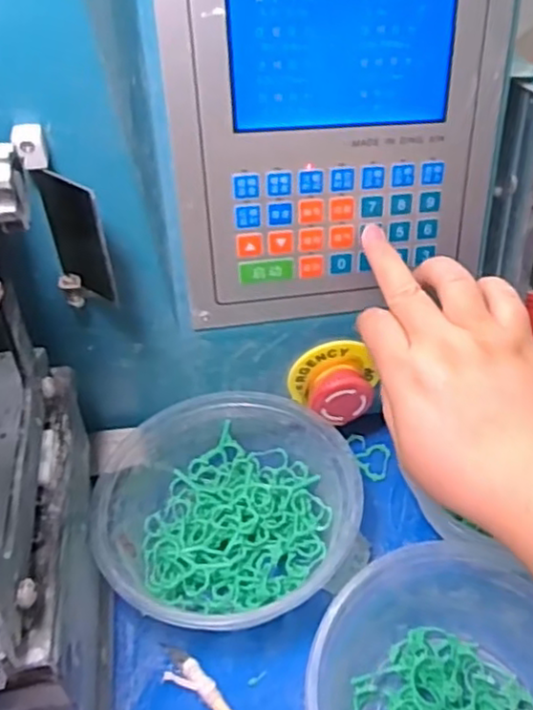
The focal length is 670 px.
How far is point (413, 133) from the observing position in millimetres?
324

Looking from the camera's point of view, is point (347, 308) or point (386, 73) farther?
point (347, 308)

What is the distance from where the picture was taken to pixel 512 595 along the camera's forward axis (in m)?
0.334

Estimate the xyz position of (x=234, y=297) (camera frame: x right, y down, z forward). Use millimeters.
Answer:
(-16, -32, 363)

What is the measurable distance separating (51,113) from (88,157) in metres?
0.023

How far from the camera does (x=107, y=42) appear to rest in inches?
10.47

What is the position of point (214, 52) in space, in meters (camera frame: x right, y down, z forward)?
(-0.022, -0.133, 0.291)

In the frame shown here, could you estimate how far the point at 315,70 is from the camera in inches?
11.93

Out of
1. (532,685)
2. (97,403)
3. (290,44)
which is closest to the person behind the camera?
(290,44)

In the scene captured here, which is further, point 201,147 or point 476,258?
point 476,258

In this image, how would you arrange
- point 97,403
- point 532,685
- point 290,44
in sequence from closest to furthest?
point 290,44
point 532,685
point 97,403

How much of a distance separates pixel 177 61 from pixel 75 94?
0.047 meters

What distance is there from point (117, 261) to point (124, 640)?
19.6 cm

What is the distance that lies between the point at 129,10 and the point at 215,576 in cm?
27.6

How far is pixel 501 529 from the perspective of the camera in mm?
273

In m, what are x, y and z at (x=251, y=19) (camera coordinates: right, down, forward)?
(-0.006, -0.146, 0.286)

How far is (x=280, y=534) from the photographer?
1.275 feet

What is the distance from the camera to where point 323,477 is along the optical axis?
1.309 feet

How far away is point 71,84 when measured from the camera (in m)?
0.272

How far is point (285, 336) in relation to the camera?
0.387 m

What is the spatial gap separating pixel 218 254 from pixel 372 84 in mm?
113

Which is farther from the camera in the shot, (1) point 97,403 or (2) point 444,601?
(1) point 97,403

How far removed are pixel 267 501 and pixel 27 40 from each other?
10.20 inches
